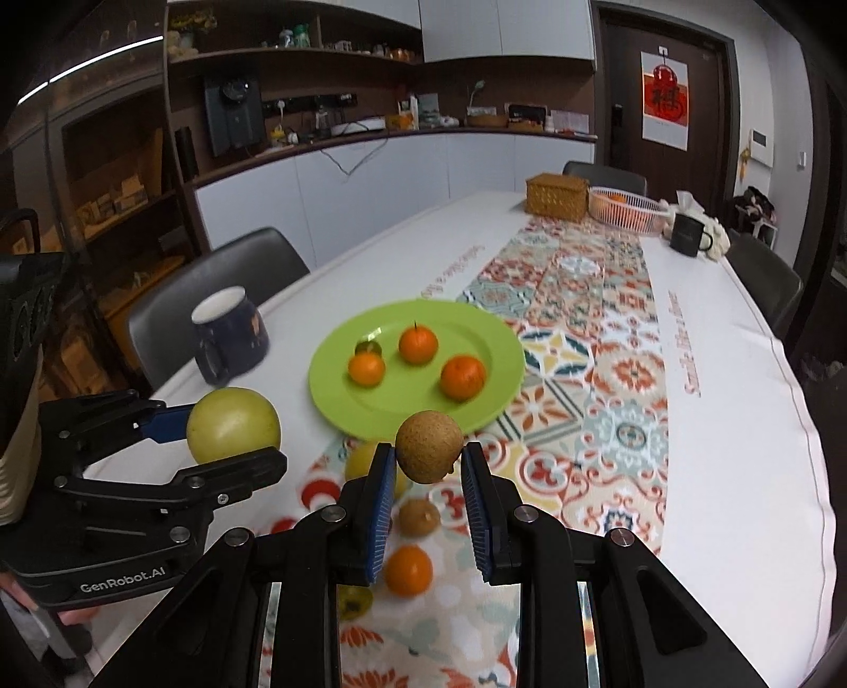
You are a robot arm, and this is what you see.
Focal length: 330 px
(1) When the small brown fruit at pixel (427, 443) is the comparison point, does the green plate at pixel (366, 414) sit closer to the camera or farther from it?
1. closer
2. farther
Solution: 2
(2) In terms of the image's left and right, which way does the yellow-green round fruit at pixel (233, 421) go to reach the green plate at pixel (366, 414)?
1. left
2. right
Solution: 2
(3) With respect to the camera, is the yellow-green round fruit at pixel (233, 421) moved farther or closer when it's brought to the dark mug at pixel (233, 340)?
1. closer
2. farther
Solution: 2
